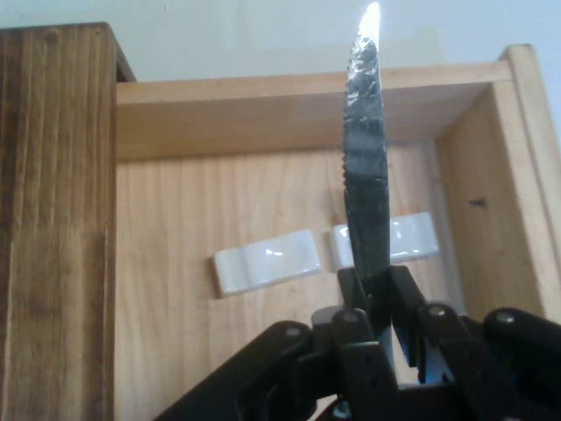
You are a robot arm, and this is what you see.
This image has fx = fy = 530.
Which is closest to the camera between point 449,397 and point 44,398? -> point 449,397
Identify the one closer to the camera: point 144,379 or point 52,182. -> point 52,182
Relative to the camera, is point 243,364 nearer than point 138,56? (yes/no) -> yes
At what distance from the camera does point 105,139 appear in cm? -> approx. 30.0 cm
